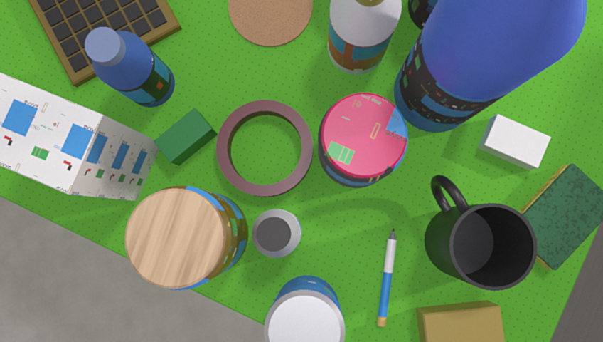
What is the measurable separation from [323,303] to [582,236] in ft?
0.911

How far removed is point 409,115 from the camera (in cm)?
54.1

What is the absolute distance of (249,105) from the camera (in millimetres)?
550

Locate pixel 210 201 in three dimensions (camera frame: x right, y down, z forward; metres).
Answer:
(-0.075, 0.025, 0.445)

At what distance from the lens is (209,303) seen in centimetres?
121.7

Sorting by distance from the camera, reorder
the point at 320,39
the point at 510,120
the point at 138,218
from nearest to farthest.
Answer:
the point at 138,218 < the point at 510,120 < the point at 320,39

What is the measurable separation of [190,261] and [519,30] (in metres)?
0.285

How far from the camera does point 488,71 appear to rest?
1.125ft

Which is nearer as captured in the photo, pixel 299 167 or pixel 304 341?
pixel 304 341

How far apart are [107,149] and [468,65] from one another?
29.1 cm

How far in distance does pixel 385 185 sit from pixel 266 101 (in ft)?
0.498

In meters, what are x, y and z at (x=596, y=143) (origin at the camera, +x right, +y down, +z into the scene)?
(0.307, -0.029, 0.560)

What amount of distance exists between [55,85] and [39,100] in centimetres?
18.1

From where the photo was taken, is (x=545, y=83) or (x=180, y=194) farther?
(x=545, y=83)

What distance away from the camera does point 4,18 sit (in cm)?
59.1

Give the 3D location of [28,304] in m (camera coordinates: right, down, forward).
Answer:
(-0.624, 0.305, 1.229)

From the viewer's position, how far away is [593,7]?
57.3 cm

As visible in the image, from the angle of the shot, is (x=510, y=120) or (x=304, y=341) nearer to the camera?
(x=304, y=341)

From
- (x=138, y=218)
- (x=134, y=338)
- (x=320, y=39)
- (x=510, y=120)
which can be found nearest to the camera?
(x=138, y=218)

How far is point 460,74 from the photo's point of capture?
0.371 metres

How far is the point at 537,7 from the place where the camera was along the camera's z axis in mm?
292

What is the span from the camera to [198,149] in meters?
0.566

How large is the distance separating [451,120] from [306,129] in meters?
0.142
